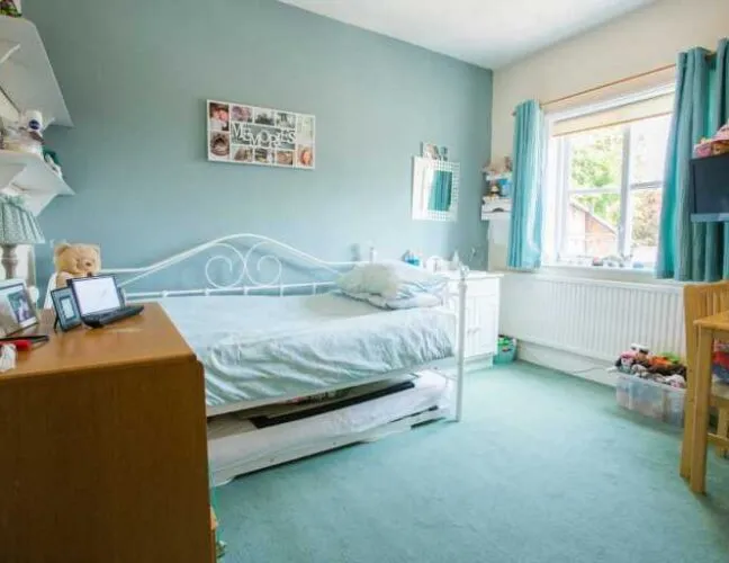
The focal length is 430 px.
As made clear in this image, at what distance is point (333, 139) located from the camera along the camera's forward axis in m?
3.01

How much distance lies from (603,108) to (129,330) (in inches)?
130

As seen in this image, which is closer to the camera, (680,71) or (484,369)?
(680,71)

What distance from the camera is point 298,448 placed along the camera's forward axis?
1920 mm

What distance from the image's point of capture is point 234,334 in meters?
1.70

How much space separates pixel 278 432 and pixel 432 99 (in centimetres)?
282

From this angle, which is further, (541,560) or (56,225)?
(56,225)

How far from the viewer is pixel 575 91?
3135 mm

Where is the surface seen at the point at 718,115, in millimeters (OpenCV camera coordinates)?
(1926, -903, 2324)

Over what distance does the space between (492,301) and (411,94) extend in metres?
1.74

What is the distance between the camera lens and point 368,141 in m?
3.17

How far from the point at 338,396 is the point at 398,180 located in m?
1.86

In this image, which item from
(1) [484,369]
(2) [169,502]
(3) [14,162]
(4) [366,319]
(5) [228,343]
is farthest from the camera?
(1) [484,369]

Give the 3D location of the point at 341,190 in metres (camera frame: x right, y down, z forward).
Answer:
(-0.17, -0.65, 3.08)

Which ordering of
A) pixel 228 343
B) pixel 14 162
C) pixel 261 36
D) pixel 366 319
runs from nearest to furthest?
pixel 14 162 → pixel 228 343 → pixel 366 319 → pixel 261 36

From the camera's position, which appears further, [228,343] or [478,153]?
[478,153]

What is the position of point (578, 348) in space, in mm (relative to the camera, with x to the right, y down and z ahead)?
(1592, 497, 3172)

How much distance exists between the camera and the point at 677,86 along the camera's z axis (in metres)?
2.50

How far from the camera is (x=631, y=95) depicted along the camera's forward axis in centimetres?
284

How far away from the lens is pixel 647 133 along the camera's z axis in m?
2.92

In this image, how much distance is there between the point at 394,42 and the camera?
320cm

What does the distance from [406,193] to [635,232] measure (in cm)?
166

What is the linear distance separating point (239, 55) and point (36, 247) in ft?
5.16
